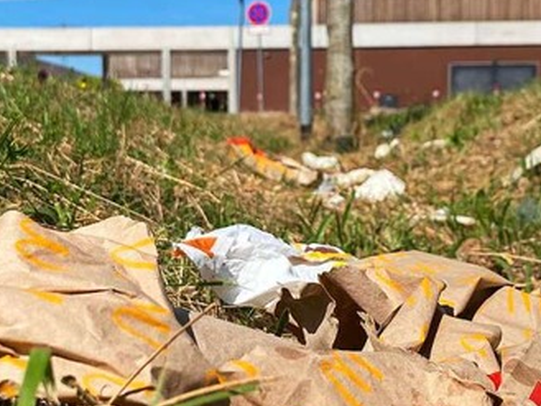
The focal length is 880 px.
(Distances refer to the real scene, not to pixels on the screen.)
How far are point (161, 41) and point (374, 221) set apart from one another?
2443 centimetres

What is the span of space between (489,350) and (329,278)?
1.03 feet

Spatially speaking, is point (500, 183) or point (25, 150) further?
point (500, 183)

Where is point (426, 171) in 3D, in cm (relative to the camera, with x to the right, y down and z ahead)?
(106, -21, 604)

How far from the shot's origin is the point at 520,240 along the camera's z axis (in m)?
3.64

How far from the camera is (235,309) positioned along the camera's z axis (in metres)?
2.08

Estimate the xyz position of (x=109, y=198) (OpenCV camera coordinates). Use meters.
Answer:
(-0.53, -0.02, 2.88)

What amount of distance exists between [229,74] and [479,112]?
20.0m

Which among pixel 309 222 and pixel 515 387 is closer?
pixel 515 387

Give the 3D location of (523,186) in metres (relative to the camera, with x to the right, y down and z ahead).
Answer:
(1.35, -0.09, 4.78)

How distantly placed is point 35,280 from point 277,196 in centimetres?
279

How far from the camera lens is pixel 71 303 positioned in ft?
3.97

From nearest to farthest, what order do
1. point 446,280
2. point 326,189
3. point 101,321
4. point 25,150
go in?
point 101,321, point 446,280, point 25,150, point 326,189

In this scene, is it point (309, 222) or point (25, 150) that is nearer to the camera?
point (25, 150)

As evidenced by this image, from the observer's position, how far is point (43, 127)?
3.26m

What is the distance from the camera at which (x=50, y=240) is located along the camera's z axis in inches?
54.6

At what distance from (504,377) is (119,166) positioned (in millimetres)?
1972

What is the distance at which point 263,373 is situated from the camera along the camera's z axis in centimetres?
128

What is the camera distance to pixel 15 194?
8.25 feet

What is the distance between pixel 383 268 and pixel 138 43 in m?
26.4

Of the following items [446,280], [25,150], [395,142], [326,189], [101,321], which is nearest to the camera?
[101,321]

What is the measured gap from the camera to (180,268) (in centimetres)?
221

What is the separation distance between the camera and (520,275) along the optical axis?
313 centimetres
